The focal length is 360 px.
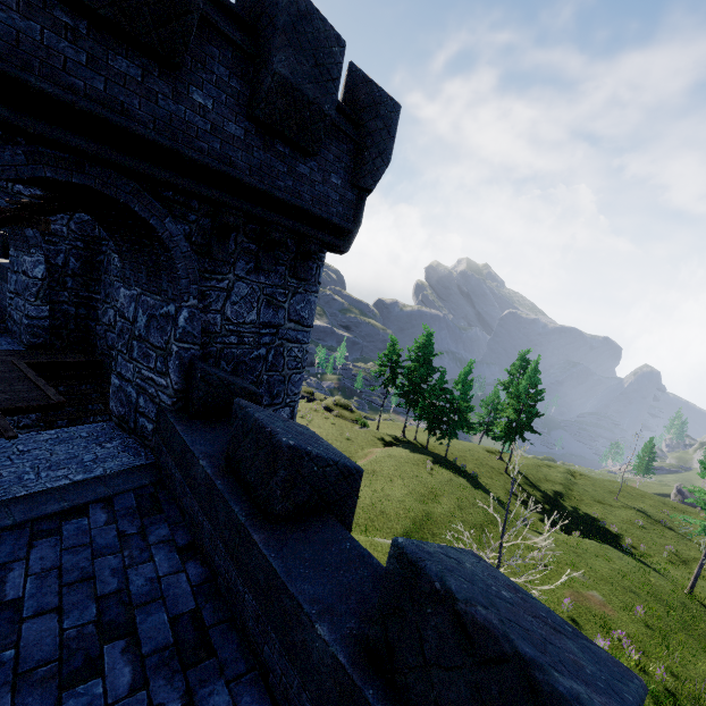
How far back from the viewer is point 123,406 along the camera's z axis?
23.1 feet

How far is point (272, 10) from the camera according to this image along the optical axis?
514 cm

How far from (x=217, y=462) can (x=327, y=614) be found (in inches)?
100

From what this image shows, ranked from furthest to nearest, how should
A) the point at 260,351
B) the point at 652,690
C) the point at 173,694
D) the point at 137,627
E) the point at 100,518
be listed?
the point at 652,690, the point at 260,351, the point at 100,518, the point at 137,627, the point at 173,694

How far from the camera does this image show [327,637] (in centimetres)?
266

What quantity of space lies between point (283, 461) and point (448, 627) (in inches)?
81.1

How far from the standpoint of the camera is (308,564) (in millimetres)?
3318

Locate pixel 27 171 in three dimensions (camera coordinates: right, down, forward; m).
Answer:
(-3.63, -2.02, 4.04)

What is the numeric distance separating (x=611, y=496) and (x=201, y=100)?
167ft

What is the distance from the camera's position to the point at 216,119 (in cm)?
516

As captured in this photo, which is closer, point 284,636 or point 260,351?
point 284,636

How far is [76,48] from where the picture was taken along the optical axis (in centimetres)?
382

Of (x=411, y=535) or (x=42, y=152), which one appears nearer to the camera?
(x=42, y=152)

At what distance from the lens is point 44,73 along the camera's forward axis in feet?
12.1

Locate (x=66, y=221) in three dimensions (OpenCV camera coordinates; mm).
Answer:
(-8532, -3895, 10787)

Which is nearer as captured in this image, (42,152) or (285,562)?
(285,562)

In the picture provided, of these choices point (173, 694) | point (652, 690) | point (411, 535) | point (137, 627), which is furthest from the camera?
point (411, 535)

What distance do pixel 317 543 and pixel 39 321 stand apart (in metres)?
11.7

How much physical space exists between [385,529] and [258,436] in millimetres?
20625

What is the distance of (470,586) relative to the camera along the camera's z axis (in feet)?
7.50

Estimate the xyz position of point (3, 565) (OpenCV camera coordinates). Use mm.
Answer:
(-3733, 2277, 3861)

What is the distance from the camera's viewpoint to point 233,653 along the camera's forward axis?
343cm

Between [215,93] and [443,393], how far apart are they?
116 ft
